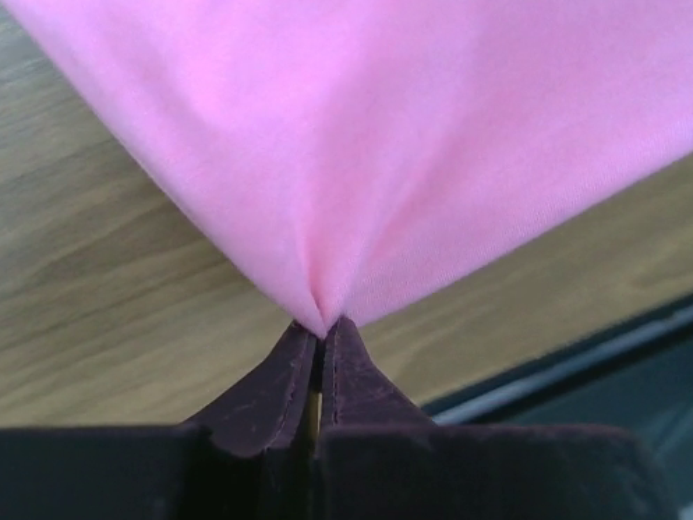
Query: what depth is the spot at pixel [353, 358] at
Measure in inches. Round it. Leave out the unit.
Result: 4
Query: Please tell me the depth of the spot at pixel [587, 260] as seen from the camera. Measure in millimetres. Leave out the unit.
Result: 204
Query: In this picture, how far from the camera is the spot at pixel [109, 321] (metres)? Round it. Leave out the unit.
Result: 0.17
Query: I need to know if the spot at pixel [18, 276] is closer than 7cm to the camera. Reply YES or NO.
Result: NO
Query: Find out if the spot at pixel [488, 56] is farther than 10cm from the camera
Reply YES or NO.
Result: YES
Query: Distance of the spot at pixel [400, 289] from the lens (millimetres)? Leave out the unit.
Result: 157
